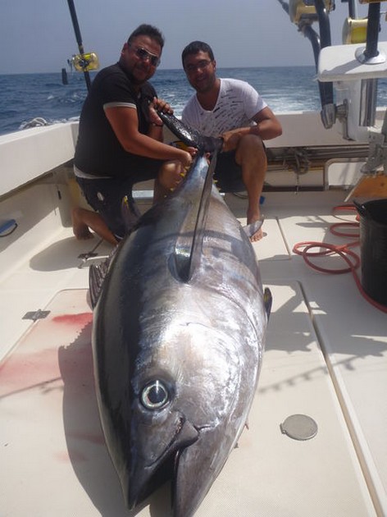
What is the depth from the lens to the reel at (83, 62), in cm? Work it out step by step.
Opposite edges: (69, 64), (98, 60)
Real span across the view ≈ 19.2 cm
Span in the image = √((98 - 69)² + (64 - 60)²) = 29 px
Focal length ≈ 420 px
Distance from the camera = focal length × real span / span in the image = 420 × 19.2 / 29 = 278.1 cm
